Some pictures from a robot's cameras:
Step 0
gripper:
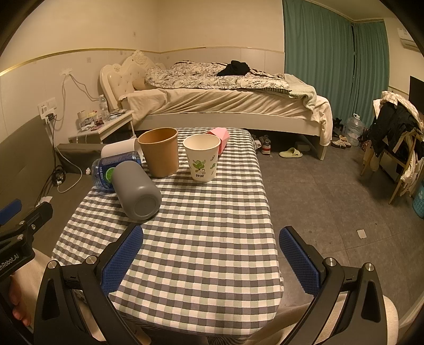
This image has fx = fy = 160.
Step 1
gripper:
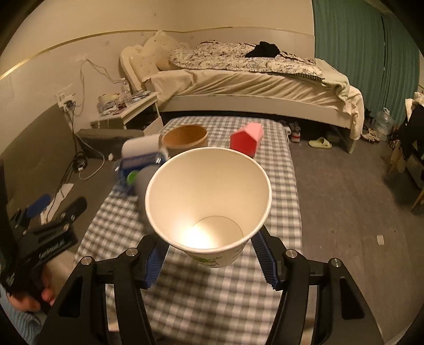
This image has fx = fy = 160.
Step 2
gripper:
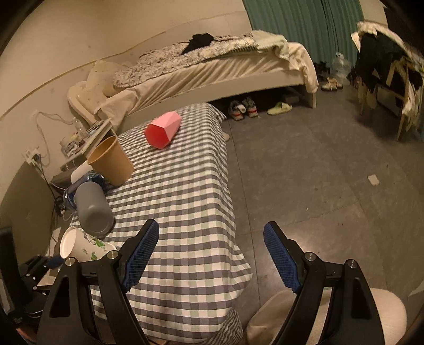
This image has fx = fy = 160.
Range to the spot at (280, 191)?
The camera is 776 mm from the spot at (280, 191).
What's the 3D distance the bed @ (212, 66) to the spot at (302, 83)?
Best guess: 733 mm.
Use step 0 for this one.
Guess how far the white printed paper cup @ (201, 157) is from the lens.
Around 288 mm.
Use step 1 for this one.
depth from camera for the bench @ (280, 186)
Roughly 299 mm.
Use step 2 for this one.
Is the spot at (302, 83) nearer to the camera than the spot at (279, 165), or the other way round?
I'd say the spot at (279, 165).
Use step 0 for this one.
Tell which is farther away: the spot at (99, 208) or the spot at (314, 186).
The spot at (314, 186) is more distant.
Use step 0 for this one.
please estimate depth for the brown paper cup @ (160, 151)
310 mm from the camera.
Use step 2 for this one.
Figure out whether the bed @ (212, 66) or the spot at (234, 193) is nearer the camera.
Going with the spot at (234, 193).
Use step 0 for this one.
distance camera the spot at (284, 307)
I'd say 467 mm.
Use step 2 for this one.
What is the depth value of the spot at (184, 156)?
Roughly 322 mm.
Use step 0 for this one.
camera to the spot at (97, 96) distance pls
I'd say 1091 mm.
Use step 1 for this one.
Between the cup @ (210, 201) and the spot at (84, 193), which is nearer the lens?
The nearer one is the cup @ (210, 201).
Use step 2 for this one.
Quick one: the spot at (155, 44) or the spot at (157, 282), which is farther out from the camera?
My answer is the spot at (155, 44).
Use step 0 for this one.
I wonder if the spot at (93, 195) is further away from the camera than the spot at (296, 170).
No
